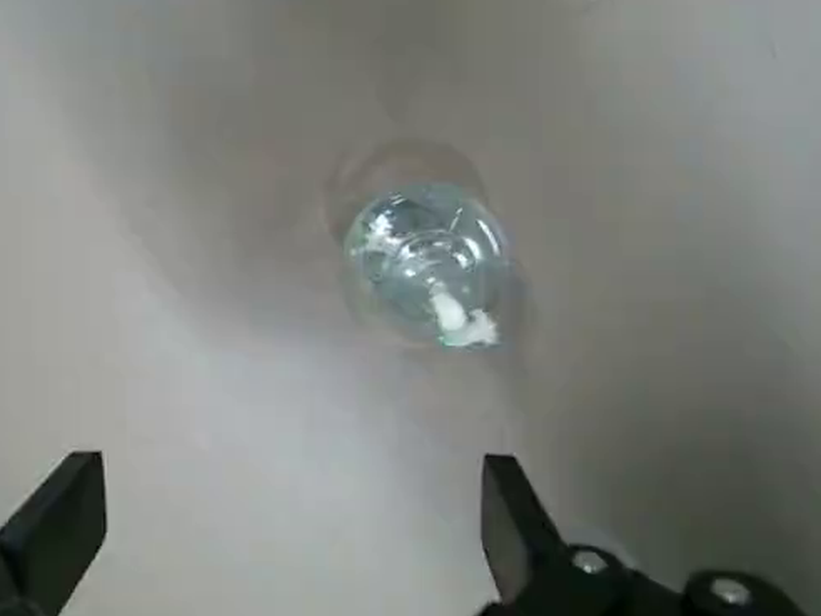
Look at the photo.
How far must you still advance to be level with the lamp at 431,262?

18.9 centimetres

Sideways adjustment for the lamp at 431,262?

right 5.7 centimetres

The lamp at 431,262 relative to the end effector axis, up/down, as seen from the wrist camera?

up 2.3 centimetres

